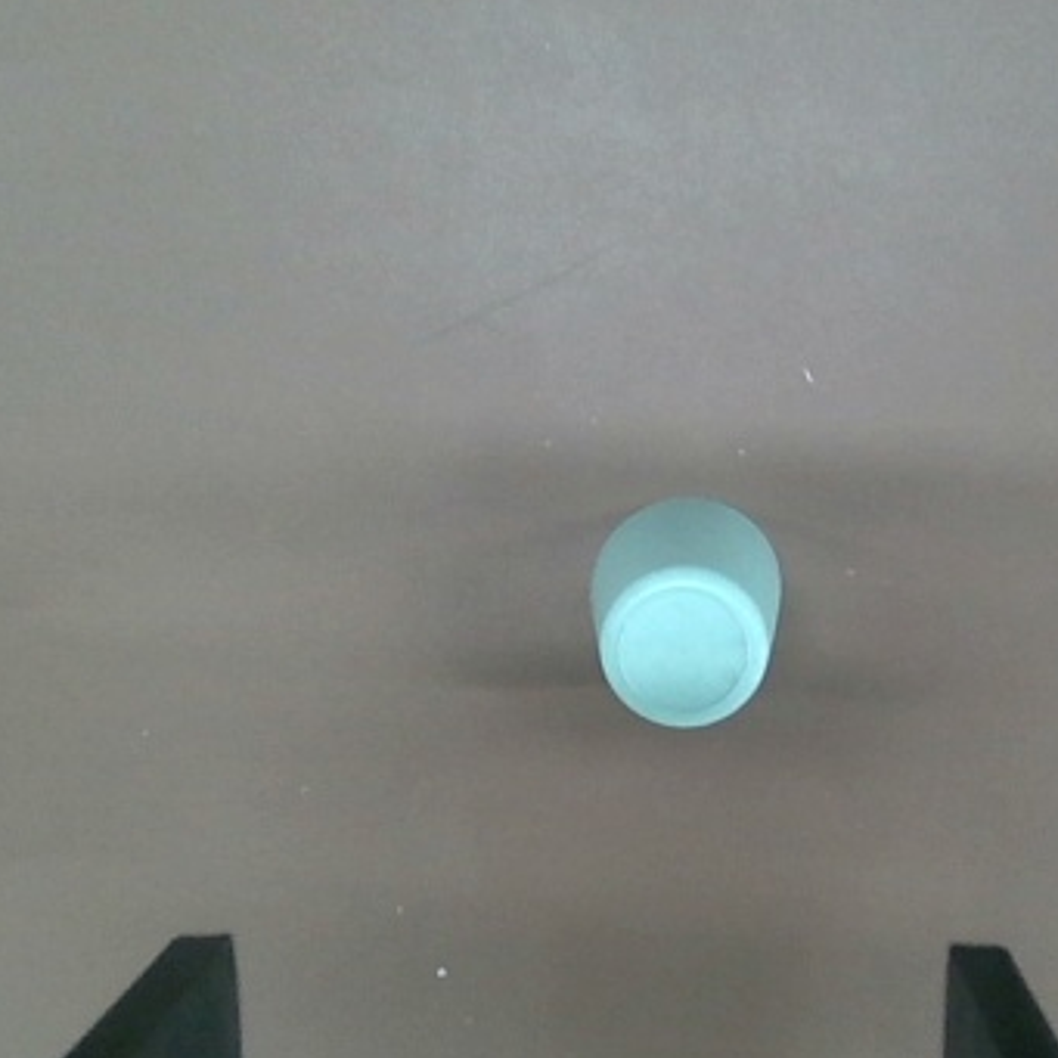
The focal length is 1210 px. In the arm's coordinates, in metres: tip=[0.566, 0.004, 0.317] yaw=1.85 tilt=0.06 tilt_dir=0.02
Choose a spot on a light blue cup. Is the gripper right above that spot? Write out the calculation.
Light blue cup: pixel (687, 575)
Where the gripper would land: (655, 590)
Error right in the image ≈ 0.010 m
Error up in the image ≈ 0.005 m
Image right, in the arm's axes = (cos(yaw), sin(yaw)) = (cos(1.85), sin(1.85)) = (-0.276, 0.961)
Image up, in the arm's axes = (-sin(yaw), cos(yaw)) = (-0.961, -0.276)
Move = error right × image right + error up × image up = 0.010 × (-0.276, 0.961) + 0.005 × (-0.961, -0.276) = (-0.008, 0.008) m
New position = tip + move = (0.566, 0.004) + (-0.008, 0.008) = (0.558, 0.012) m
Length of the move = √((-0.008)² + 0.008²) = 0.011 m
Lined up (within 0.02 m)? 0.011 < 0.02, so yes
